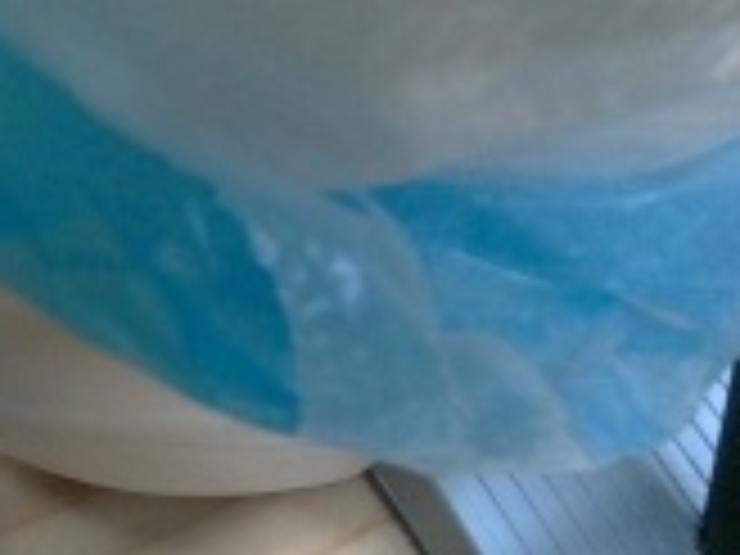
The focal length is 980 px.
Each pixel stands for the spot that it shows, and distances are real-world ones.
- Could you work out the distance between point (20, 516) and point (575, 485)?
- roughly 5.6 cm
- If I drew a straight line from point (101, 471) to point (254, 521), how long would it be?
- roughly 1.8 cm
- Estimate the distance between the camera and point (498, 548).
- roughly 10.2 cm
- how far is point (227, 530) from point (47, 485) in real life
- roughly 2.0 cm
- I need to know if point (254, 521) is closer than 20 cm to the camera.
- yes
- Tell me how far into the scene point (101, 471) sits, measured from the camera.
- roughly 9.5 cm
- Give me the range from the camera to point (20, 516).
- roughly 9.7 cm
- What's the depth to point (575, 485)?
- roughly 10.1 cm
